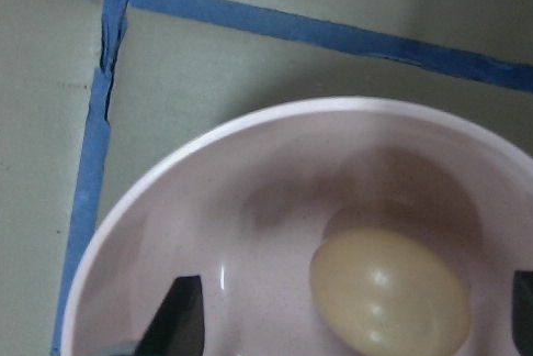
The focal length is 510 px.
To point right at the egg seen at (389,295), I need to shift 0.5 inches right and 0.3 inches down.
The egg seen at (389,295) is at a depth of 6.7 inches.
